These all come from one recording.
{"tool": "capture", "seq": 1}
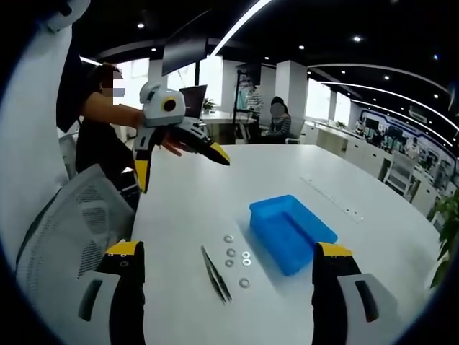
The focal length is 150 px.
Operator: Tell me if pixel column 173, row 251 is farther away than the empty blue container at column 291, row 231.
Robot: No
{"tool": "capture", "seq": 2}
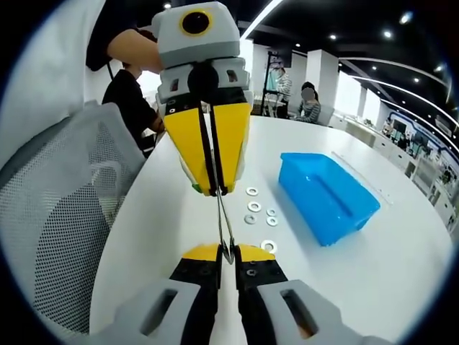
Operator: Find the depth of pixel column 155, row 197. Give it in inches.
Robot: Approximately 8.4 inches
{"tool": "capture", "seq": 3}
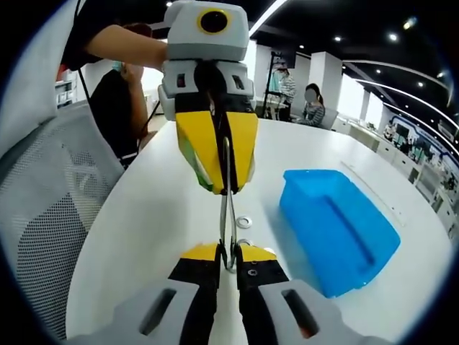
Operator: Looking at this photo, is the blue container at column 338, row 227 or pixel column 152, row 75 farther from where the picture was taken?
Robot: Pixel column 152, row 75
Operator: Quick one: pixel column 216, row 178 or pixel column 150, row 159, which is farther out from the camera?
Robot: Pixel column 150, row 159
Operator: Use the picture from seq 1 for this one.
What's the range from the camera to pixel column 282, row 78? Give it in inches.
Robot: Approximately 145.3 inches
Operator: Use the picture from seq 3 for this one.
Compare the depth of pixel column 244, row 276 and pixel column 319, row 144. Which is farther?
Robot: Pixel column 319, row 144
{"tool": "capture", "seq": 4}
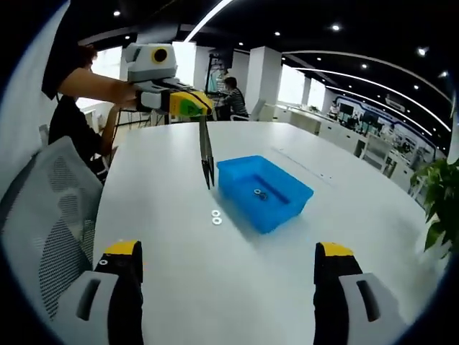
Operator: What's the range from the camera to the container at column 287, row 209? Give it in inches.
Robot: Approximately 8.3 inches
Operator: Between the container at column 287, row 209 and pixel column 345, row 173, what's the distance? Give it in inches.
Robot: Approximately 17.7 inches
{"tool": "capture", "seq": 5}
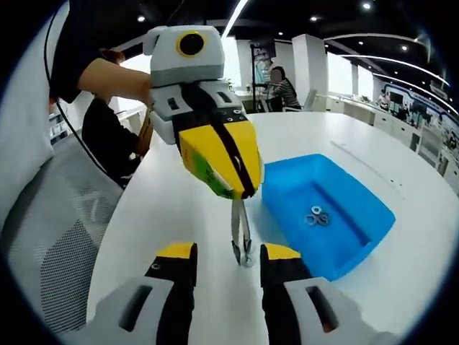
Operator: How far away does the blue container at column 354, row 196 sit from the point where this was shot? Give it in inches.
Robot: Approximately 6.1 inches
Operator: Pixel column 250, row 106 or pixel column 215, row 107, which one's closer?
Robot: Pixel column 215, row 107
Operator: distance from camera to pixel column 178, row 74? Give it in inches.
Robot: Approximately 4.7 inches
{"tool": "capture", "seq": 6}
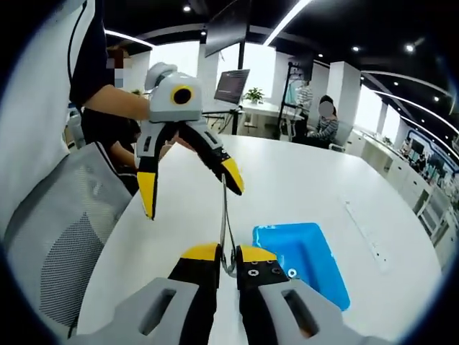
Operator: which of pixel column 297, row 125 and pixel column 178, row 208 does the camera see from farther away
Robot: Pixel column 297, row 125
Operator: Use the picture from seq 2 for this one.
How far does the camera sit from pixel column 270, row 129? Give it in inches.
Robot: Approximately 22.9 inches
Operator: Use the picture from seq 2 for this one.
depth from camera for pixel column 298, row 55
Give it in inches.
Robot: Approximately 130.6 inches
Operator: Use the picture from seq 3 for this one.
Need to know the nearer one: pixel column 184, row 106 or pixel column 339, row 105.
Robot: Pixel column 184, row 106
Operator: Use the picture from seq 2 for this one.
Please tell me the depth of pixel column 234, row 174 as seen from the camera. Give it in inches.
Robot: Approximately 2.6 inches
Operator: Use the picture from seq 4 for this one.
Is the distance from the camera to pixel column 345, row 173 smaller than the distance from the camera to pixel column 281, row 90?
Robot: Yes
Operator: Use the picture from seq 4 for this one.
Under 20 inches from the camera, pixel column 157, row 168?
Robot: Yes
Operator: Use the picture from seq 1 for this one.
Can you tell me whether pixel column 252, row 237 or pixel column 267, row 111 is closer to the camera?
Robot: Pixel column 252, row 237
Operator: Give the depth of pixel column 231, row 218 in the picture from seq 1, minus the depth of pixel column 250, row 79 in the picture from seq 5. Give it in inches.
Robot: -136.2 inches
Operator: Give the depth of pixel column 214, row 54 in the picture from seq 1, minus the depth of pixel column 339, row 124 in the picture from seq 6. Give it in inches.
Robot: 69.2 inches
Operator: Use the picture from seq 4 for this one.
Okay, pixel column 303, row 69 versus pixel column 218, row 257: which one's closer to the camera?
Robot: Pixel column 218, row 257
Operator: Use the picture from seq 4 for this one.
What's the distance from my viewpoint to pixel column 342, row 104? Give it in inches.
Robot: Approximately 147.8 inches
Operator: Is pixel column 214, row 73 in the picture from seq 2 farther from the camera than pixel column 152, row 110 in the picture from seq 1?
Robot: No
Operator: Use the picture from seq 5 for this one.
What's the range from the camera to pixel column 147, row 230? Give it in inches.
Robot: Approximately 7.4 inches
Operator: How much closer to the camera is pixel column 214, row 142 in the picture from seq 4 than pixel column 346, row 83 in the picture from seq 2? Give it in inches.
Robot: 109.5 inches
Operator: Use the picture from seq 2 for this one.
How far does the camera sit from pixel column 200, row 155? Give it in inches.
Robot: Approximately 2.7 inches
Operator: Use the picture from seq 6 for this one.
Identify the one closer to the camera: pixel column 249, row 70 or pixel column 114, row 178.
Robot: Pixel column 114, row 178
